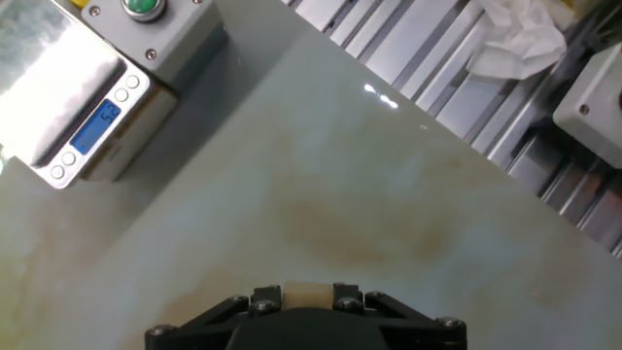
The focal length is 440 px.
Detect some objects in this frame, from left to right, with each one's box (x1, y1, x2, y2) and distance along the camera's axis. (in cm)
silver digital scale: [0, 0, 177, 189]; 31.0 cm
slotted aluminum plate: [282, 0, 622, 259]; 39.2 cm
white crumpled tissue: [467, 0, 567, 80]; 37.5 cm
white plastic box: [553, 44, 622, 168]; 32.0 cm

